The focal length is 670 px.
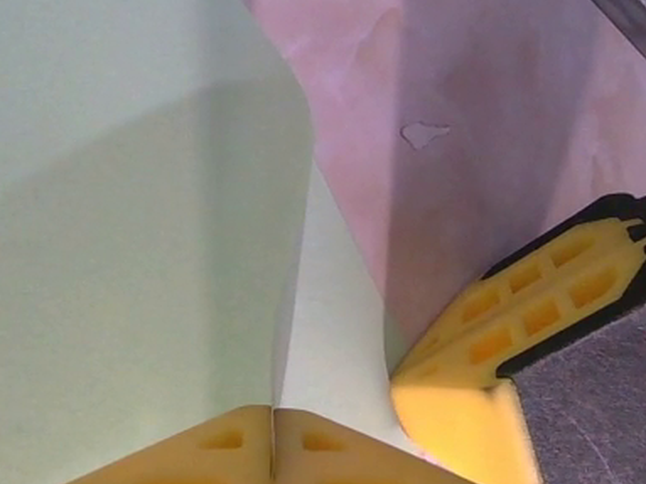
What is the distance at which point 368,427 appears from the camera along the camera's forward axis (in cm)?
15.6

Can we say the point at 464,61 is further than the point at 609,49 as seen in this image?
No

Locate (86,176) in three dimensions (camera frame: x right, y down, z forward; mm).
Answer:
(-42, -12, 114)

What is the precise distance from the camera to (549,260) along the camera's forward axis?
0.502 feet

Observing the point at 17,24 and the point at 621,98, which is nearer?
the point at 17,24

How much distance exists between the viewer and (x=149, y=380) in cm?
12.2

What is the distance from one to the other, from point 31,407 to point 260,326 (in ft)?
0.15

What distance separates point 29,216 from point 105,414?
3.8cm

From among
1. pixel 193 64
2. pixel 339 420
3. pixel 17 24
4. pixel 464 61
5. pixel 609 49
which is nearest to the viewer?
pixel 17 24

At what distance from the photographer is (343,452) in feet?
0.26

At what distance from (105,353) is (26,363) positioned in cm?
1.4

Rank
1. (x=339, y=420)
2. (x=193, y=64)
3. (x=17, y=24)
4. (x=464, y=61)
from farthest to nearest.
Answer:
(x=464, y=61) → (x=339, y=420) → (x=193, y=64) → (x=17, y=24)

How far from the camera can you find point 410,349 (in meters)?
0.16

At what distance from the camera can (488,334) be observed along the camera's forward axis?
14.3 centimetres

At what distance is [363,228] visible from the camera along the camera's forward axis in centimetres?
15.3

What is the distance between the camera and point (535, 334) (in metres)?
0.13

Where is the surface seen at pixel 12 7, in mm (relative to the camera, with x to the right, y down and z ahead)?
(-52, -39, 105)

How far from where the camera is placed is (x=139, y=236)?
0.395 ft

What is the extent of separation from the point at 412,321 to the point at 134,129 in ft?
0.27

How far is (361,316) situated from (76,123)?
0.08m

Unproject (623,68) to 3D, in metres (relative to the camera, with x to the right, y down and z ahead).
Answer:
(0.096, -0.056, 0.218)

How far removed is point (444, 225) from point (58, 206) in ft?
0.31

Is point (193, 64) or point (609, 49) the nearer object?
point (193, 64)
